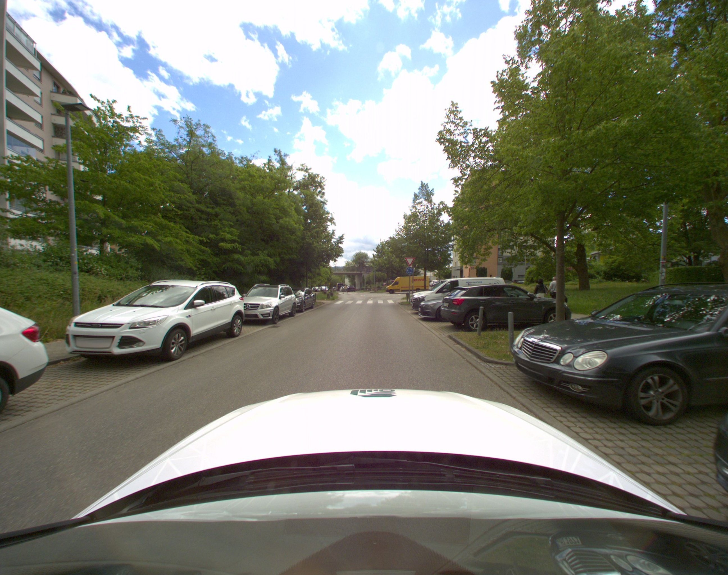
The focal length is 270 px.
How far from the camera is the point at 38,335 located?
355 cm

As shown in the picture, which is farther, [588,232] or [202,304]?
[588,232]

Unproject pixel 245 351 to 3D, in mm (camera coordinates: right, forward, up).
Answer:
(-3113, 6837, -1623)

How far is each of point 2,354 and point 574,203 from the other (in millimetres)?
9965

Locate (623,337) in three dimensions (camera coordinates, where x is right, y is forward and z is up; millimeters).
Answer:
(2982, 3191, -596)

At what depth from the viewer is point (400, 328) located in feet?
32.3

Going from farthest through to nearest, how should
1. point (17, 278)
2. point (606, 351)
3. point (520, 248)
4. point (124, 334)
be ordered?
point (520, 248) → point (17, 278) → point (124, 334) → point (606, 351)

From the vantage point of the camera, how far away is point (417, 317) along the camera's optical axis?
12693 millimetres

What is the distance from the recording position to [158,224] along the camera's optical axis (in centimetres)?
1309

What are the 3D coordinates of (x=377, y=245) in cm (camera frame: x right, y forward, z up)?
(239, 7812, 1136)

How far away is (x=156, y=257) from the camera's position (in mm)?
14586

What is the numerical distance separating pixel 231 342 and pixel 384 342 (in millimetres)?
4412

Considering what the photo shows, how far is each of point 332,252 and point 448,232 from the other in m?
9.24

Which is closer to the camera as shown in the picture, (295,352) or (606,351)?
(606,351)

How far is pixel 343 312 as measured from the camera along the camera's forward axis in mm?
16511

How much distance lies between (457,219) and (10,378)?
26.4 ft

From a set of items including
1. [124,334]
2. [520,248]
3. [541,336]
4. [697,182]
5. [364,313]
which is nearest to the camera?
[541,336]

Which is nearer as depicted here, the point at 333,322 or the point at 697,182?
the point at 697,182

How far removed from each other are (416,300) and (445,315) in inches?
209

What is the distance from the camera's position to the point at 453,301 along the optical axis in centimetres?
899

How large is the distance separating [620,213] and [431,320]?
23.0ft

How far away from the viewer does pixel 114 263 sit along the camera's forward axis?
1072 centimetres

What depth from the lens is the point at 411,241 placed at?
23771 millimetres
